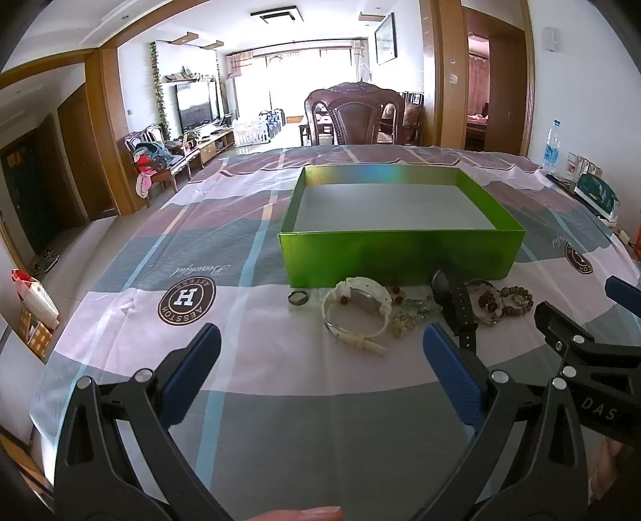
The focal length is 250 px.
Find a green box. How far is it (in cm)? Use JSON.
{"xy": [319, 259], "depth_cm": 24.2}
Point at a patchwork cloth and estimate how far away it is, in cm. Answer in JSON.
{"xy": [297, 418], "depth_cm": 15.9}
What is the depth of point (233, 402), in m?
0.17
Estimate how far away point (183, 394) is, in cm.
6.7
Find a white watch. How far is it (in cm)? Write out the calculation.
Position in the image: (363, 291)
Opposite edges: (351, 346), (360, 277)
Span in the image = √((360 - 351)² + (346 - 277)²) = 70 px
Physical span ≈ 6.3 cm
Depth = focal length · physical span / span in the image = 250 · 6.3 / 70 = 22.5 cm
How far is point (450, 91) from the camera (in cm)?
164.8
